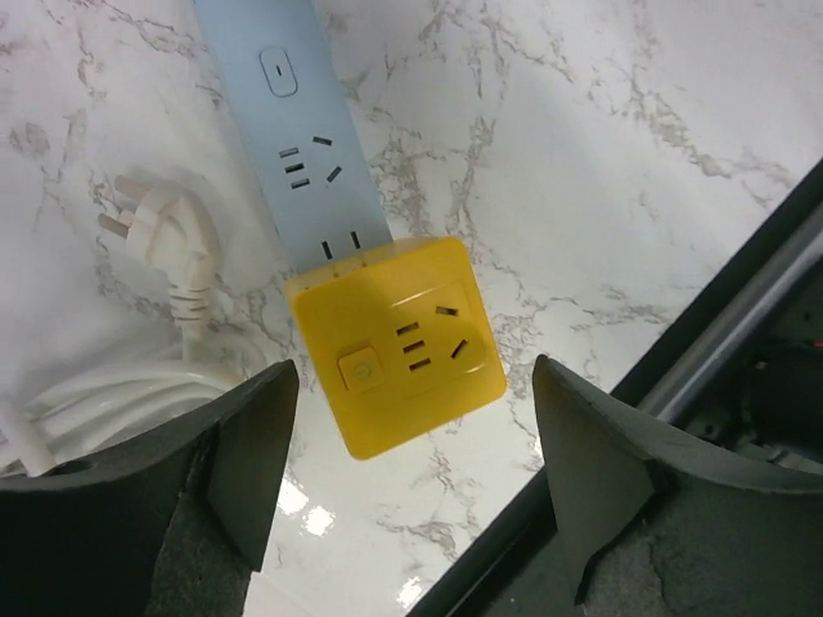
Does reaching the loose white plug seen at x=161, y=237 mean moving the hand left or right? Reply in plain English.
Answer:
In the photo, the loose white plug seen at x=161, y=237 is found to the left of the gripper.
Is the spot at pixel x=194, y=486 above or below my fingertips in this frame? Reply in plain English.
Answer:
The spot at pixel x=194, y=486 appears below the fingertips in the frame.
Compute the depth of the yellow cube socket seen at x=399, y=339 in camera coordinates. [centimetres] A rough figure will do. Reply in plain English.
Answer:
The yellow cube socket seen at x=399, y=339 is at a depth of 16 centimetres.
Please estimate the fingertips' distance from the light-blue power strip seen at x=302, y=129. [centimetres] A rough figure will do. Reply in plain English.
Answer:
Measured at the fingertips, my distance to the light-blue power strip seen at x=302, y=129 is 11 centimetres.
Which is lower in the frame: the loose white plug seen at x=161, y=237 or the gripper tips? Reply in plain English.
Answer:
In the frame, the gripper tips appear lower than the loose white plug seen at x=161, y=237.
